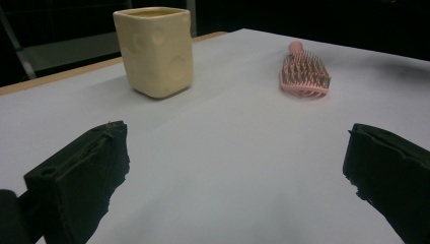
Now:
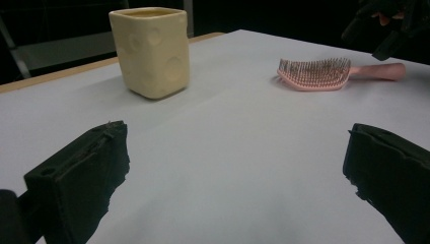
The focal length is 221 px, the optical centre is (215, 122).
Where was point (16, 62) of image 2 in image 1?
[22, 63]
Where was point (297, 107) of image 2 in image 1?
[301, 105]
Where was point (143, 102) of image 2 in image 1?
[147, 101]
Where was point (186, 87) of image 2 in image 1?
[189, 87]
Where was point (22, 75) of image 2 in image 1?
[28, 76]
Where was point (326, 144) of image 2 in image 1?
[330, 143]
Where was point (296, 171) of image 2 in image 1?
[300, 169]
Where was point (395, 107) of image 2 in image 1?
[400, 105]
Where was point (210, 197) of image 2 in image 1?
[214, 195]
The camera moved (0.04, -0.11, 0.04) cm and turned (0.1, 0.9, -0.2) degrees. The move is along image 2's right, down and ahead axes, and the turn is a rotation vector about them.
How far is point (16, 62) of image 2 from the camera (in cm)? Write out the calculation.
Same point in image 1: (22, 63)
Lens distortion: small
With the camera's turn undone = (22, 63) rotated by (-0.1, -0.9, 0.2) degrees = (16, 62)
Parallax in x = 16 - 16 = 0 px, too small to triangulate
Depth: about 130.4 cm
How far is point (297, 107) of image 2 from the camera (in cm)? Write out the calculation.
Same point in image 1: (301, 105)
Lens distortion: small
With the camera's turn undone = (301, 105) rotated by (-0.1, -0.9, 0.2) degrees = (297, 106)
Parallax in y = 106 - 107 = -1 px, too small to triangulate
Depth: about 31.1 cm
